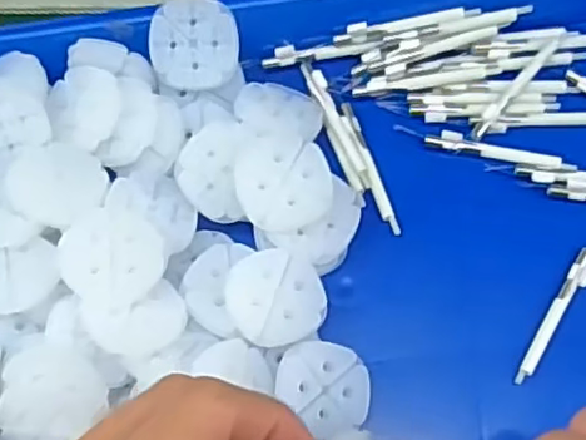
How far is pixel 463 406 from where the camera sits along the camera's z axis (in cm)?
27.4

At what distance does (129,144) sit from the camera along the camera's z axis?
0.29m

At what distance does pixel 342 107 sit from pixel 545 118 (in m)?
0.08

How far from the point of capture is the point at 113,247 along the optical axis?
0.856ft

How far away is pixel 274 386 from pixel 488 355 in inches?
3.24

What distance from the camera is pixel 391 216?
0.30 meters

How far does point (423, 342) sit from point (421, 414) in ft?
0.09

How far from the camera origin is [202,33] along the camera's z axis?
1.005ft

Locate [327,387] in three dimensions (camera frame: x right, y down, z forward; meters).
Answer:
(0.012, 0.061, 0.267)

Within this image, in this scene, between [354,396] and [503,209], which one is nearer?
[354,396]

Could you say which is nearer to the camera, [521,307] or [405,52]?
[521,307]

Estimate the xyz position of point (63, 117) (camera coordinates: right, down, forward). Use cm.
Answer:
(-9.1, -4.0, 29.9)

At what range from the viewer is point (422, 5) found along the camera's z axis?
31.8 centimetres

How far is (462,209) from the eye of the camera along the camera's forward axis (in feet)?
0.98

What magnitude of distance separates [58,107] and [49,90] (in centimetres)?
1.1

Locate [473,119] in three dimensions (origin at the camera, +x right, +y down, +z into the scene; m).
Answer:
(0.072, -0.039, 0.309)

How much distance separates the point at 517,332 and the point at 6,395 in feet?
0.61

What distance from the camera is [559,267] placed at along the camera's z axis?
287mm

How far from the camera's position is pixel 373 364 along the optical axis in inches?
11.12

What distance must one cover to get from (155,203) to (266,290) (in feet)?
0.18
